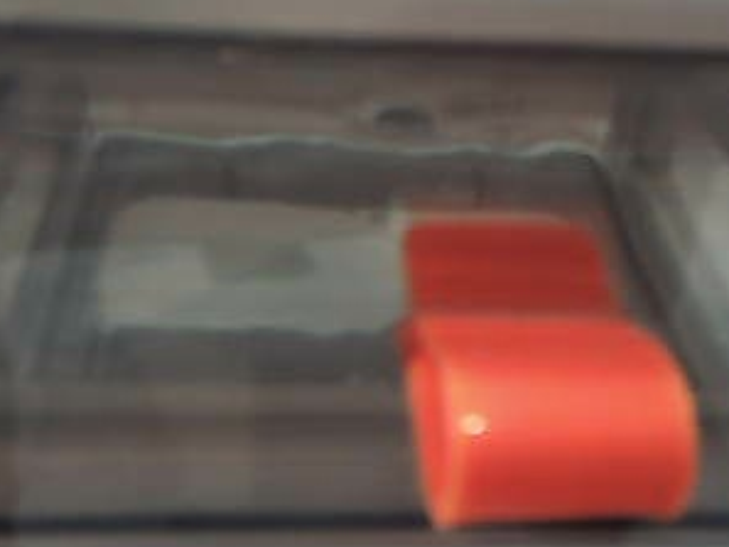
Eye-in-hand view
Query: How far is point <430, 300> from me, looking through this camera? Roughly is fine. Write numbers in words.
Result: Eight centimetres
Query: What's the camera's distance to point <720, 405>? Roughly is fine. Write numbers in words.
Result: Nine centimetres
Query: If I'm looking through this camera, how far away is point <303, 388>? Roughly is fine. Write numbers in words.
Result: Nine centimetres
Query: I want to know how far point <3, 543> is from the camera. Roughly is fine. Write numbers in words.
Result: Nine centimetres
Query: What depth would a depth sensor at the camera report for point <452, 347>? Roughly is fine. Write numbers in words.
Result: Seven centimetres
